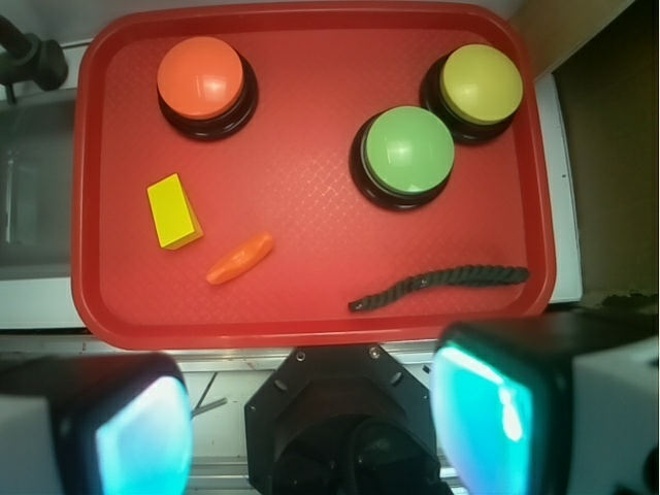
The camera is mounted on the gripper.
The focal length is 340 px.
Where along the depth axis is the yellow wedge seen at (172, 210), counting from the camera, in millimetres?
282
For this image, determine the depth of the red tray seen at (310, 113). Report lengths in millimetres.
301
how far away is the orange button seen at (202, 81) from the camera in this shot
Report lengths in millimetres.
267
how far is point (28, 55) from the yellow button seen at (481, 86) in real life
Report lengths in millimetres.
393
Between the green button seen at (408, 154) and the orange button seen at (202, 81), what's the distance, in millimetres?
174
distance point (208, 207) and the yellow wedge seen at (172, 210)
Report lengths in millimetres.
30
